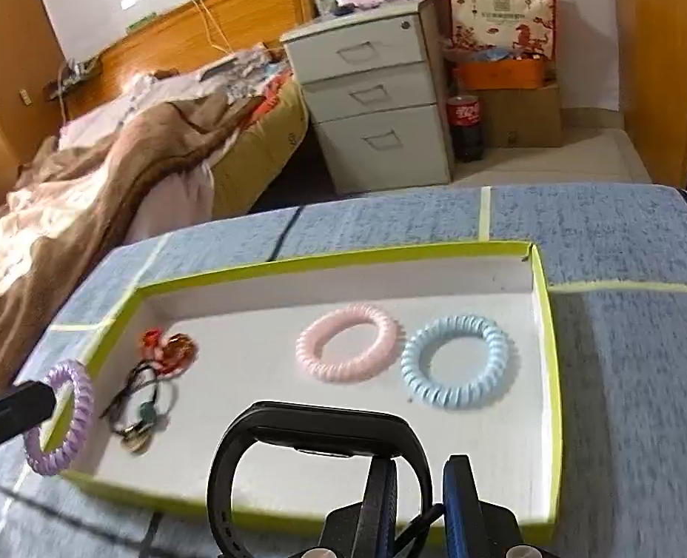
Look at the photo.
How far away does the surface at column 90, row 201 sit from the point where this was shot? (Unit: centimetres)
97.1 centimetres
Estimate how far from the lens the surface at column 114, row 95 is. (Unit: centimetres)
189.8 centimetres
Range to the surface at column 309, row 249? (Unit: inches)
13.2 inches
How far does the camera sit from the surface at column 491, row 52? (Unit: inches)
51.4 inches
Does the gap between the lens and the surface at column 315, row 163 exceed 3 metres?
no
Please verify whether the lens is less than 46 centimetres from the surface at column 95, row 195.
no
